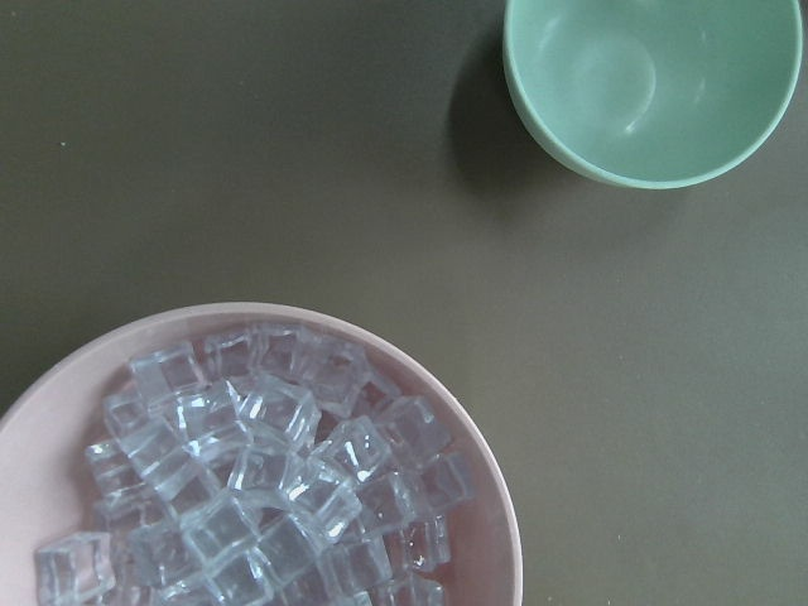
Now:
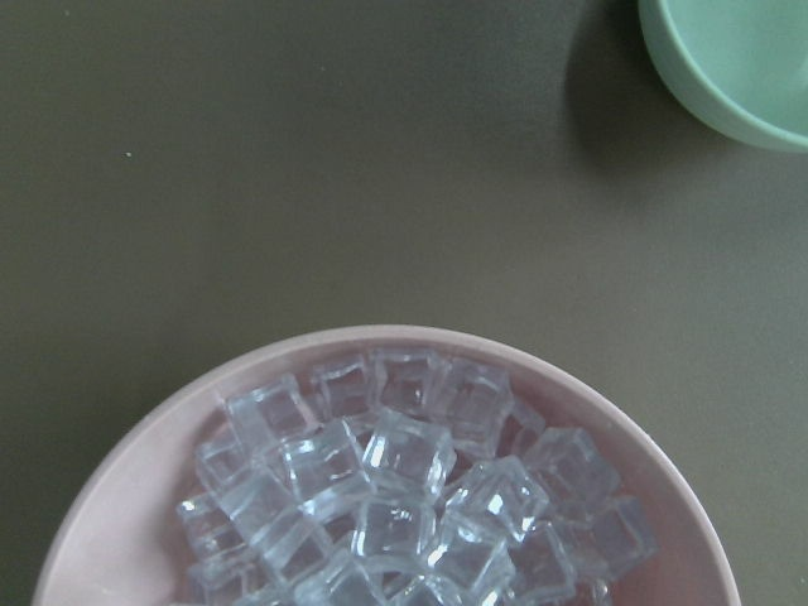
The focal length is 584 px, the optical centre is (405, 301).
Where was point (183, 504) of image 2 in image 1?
[92, 447]
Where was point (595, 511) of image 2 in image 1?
[429, 463]
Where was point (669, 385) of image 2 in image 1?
[519, 371]
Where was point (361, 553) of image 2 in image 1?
[239, 490]
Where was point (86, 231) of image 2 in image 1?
[21, 209]
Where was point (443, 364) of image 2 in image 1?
[315, 339]
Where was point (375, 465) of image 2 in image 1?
[252, 417]
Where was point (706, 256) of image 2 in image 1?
[556, 266]
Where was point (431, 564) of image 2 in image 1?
[292, 498]
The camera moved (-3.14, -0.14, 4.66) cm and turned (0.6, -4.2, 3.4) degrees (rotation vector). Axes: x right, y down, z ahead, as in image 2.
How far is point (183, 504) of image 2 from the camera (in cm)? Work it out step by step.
Same point in image 1: (92, 447)
Lens distortion: small
Corrected for the turn = (92, 447) rotated by (-0.6, 4.2, -3.4) degrees = (153, 465)
Shift in y = 465 - 504 = -39 px
Pixels from centre = 465 - 301 = 164 px
Depth = (focal length * move down - pixels from centre * move ahead) / shift = (584 * (-0.14) - 164 * 4.66) / (-39) = (-81.76 - 764.24) / (-39) = -846 / (-39) = 21.7 cm
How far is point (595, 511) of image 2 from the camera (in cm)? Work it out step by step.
Same point in image 1: (429, 463)
Lens distortion: small
Corrected for the turn = (429, 463) rotated by (-0.6, 4.2, -3.4) degrees = (482, 468)
Shift in x = 482 - 595 = -113 px
Pixels from centre = 482 - 405 = 77 px
Depth = (focal length * move right - pixels from centre * move ahead) / shift = (584 * (-3.14) - 77 * 4.66) / (-113) = (-1833.76 - 358.82) / (-113) = -2192.58 / (-113) = 19.4 cm
